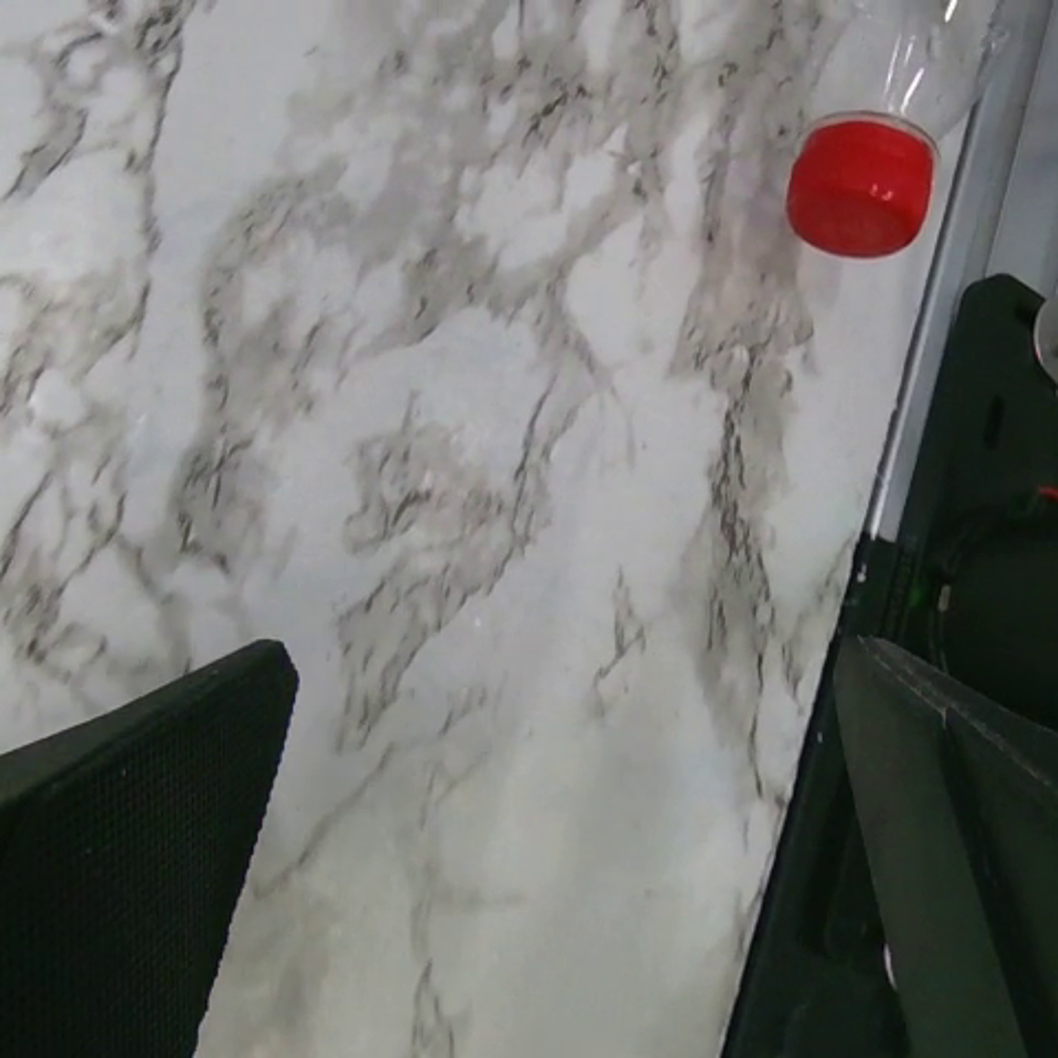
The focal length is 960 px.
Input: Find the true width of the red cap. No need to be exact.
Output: Something like 3 centimeters.
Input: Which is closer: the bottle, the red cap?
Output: Going with the red cap.
